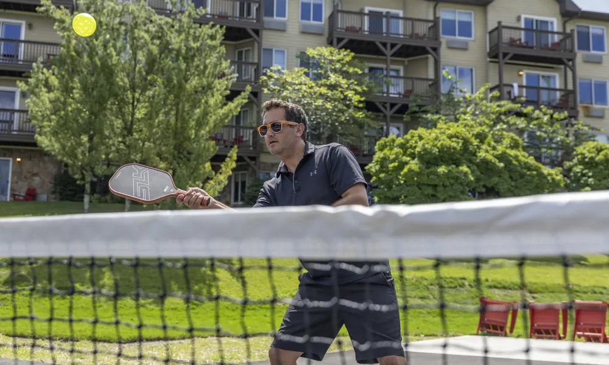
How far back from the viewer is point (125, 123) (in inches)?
556

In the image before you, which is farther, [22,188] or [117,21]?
[22,188]

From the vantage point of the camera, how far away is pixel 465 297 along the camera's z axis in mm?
12547

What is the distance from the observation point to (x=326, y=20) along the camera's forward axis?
24.5 metres

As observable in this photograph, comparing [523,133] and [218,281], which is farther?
[523,133]

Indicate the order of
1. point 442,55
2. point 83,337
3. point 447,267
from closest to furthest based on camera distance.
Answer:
point 83,337 → point 447,267 → point 442,55

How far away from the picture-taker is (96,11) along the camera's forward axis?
45.9 ft

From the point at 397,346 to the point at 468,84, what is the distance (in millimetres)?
24193

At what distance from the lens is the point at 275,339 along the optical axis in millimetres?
3459

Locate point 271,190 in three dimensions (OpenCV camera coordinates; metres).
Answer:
(-0.23, 0.05, 4.10)

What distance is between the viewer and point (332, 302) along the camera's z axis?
128 inches

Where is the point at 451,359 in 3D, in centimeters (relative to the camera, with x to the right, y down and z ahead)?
(182, 219, 707)

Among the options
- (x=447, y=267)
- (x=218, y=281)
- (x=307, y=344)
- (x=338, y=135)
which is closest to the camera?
(x=307, y=344)

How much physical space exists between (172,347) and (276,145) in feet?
14.3

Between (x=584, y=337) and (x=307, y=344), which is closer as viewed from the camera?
(x=307, y=344)

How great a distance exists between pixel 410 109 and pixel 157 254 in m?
21.2

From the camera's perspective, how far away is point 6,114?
2047 cm

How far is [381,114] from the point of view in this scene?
2430cm

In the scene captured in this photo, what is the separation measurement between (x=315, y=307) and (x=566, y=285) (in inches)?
58.1

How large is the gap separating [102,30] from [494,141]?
43.4 ft

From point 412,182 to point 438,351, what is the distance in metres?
9.37

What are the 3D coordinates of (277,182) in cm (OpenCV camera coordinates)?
(-19, 0, 405)

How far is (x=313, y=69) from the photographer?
2150cm
